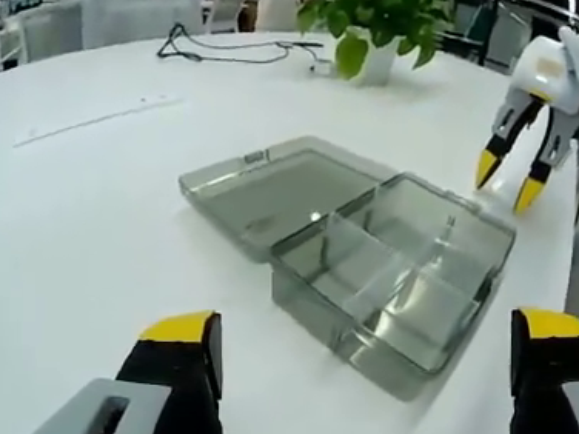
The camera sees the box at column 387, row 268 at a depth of 24.1 cm.
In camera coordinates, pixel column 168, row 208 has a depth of 27.5 cm.
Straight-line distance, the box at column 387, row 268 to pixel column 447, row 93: 69.9 cm.
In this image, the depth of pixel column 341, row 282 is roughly 22.9 cm.
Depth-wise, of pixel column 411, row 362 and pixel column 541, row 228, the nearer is pixel column 411, row 362.
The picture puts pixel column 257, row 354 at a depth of 18.1 cm.
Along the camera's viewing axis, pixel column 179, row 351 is 9.2 cm out.
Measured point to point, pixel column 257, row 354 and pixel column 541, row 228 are 33.3 cm apart.
